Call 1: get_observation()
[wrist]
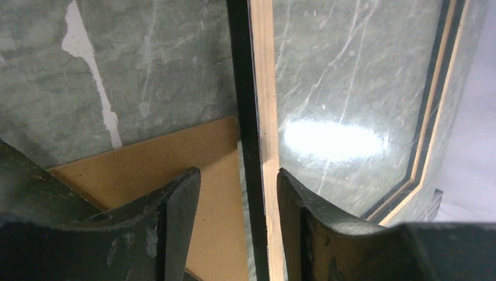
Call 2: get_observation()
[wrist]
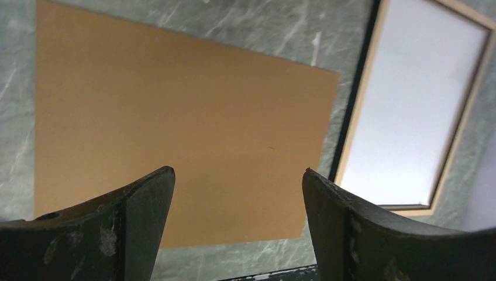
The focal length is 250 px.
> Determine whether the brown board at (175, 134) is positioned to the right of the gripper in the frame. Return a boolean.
False
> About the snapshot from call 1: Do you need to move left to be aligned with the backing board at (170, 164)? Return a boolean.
True
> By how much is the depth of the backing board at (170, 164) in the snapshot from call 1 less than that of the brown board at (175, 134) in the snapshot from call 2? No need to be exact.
205 mm
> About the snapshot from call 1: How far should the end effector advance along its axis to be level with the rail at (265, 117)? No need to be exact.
~26 mm
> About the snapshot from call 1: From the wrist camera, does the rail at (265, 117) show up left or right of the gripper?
Right
